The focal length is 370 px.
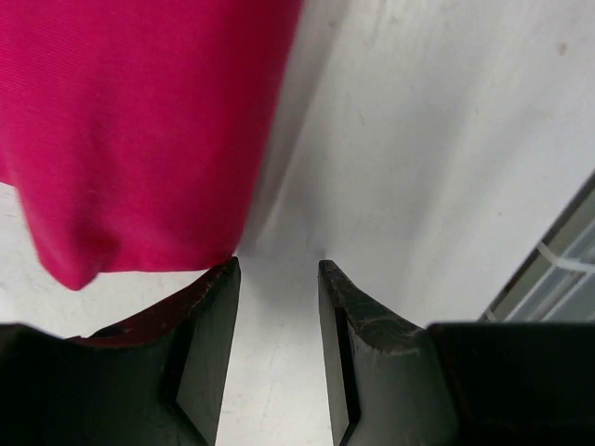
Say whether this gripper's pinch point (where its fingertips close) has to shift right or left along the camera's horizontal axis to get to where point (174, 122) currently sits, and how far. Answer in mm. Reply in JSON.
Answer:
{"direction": "left", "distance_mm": 26}

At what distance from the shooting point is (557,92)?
0.114 m

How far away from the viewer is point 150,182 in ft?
0.358

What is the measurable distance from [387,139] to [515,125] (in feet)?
0.140

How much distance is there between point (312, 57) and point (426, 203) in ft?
0.226

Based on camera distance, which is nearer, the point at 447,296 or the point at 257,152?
the point at 257,152

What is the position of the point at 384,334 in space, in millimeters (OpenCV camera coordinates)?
(19, 22, 74)

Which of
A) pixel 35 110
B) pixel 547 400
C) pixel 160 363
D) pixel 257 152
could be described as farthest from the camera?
pixel 257 152

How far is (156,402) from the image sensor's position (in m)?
0.064

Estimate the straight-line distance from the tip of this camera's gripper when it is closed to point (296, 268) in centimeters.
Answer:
1.4

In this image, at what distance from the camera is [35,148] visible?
0.093 metres

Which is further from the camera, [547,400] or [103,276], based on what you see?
[103,276]

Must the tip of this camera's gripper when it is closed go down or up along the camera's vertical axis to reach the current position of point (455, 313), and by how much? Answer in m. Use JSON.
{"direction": "down", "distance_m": 0.026}

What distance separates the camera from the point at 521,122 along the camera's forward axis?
120mm

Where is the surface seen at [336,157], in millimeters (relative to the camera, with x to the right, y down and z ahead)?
(16, -24, 128)

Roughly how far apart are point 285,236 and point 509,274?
0.335ft

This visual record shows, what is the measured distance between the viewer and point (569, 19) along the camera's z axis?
0.102 meters

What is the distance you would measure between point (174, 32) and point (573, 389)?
0.094 metres

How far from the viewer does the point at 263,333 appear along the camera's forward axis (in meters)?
0.188

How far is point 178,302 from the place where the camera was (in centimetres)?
9.8

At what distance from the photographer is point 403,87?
0.114m

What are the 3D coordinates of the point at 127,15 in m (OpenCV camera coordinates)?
(-0.036, -0.047, 0.081)

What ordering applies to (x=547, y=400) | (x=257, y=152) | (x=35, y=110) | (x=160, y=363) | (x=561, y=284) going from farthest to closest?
(x=561, y=284)
(x=257, y=152)
(x=35, y=110)
(x=160, y=363)
(x=547, y=400)

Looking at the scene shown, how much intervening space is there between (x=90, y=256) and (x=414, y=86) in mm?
117

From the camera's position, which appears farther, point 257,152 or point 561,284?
point 561,284

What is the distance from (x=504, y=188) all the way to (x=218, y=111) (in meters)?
0.107

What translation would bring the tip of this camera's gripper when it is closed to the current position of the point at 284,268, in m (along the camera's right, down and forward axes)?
(0.003, 0.001, 0.011)
